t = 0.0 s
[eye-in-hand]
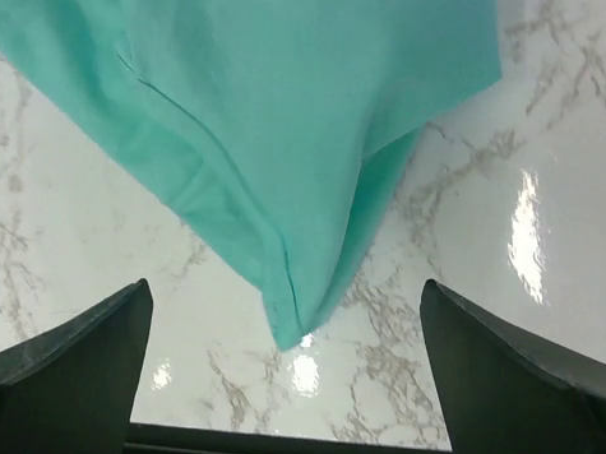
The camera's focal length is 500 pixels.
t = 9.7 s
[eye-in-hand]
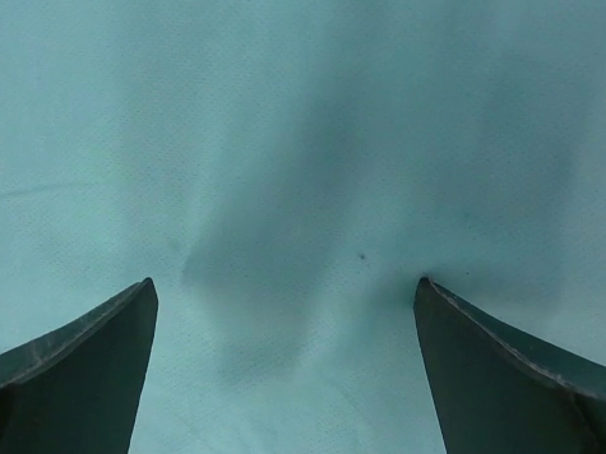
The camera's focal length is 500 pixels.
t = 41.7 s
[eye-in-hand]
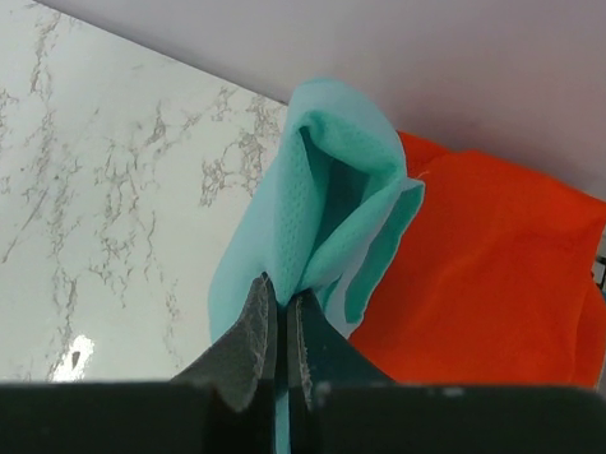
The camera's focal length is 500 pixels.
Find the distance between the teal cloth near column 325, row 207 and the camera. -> Maybe 133 millimetres.
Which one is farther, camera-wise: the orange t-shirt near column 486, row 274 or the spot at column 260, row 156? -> That's the spot at column 260, row 156.
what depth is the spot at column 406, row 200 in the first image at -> 258 millimetres or so.
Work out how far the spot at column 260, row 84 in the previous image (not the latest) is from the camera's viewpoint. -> The spot at column 260, row 84 in the previous image (not the latest) sits about 151 millimetres away.
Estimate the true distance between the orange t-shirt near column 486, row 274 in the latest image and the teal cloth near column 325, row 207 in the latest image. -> My estimate is 286 millimetres.
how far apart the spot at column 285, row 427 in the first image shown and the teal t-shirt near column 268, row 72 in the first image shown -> Looks like 206 millimetres.
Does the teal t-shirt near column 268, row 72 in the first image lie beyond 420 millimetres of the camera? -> No
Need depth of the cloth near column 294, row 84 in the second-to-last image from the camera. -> The camera is 149 millimetres from the cloth near column 294, row 84 in the second-to-last image.
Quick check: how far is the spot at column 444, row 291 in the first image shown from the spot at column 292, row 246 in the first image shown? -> Best guess: 125 millimetres.
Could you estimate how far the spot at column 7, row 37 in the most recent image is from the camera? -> Approximately 543 millimetres.
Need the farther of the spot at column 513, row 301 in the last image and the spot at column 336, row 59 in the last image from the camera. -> It's the spot at column 336, row 59 in the last image.
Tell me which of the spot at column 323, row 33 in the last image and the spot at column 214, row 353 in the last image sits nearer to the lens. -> The spot at column 214, row 353 in the last image is closer to the camera.
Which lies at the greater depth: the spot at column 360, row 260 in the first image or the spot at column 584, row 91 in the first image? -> I'd go with the spot at column 360, row 260 in the first image.
